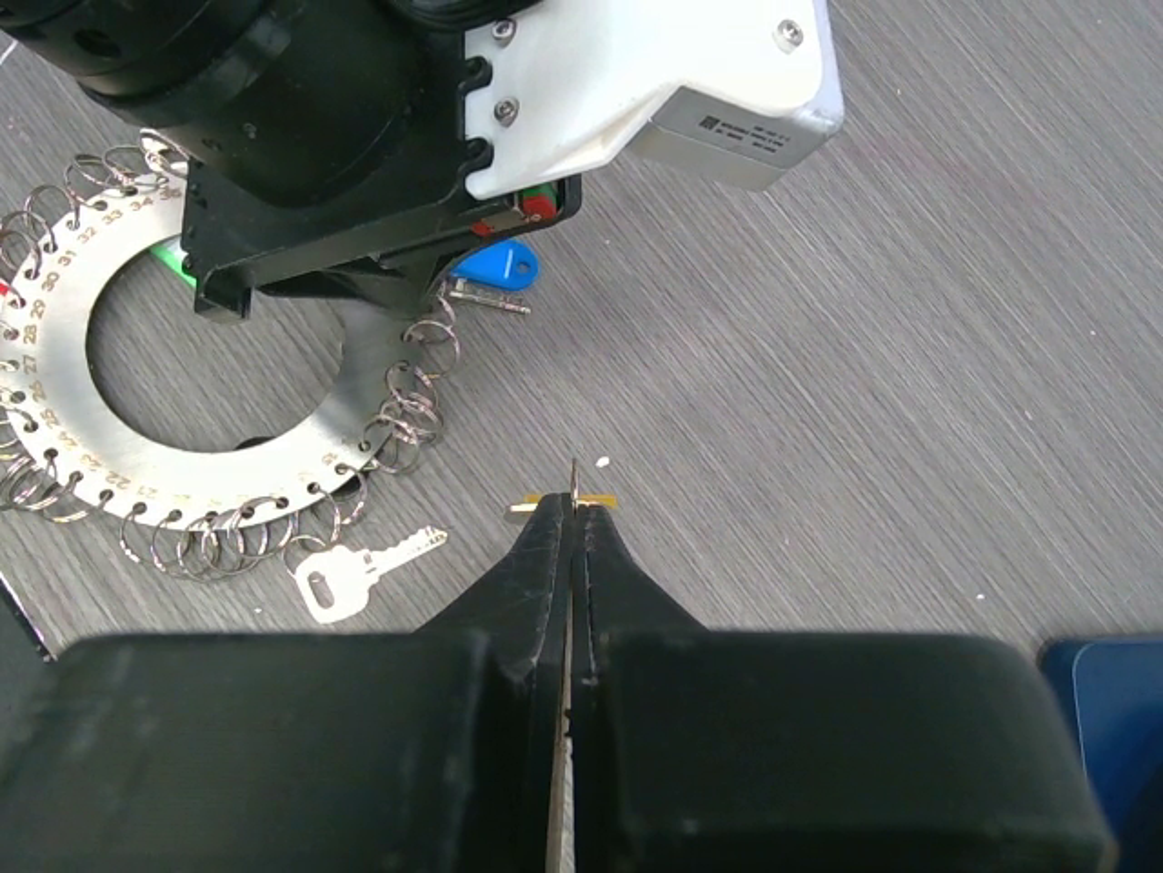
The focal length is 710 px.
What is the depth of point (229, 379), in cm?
25.9
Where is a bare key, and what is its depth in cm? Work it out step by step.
Pixel: (349, 573)
Endpoints: (303, 596), (438, 546)
Apparent size = √((438 - 303)² + (596 - 546)²) = 144 px
Real size ≈ 4.9 cm
Depth = focal length × real size / apparent size = 710 × 4.9 / 144 = 24.2 cm
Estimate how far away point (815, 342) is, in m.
0.313
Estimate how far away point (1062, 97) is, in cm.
37.9
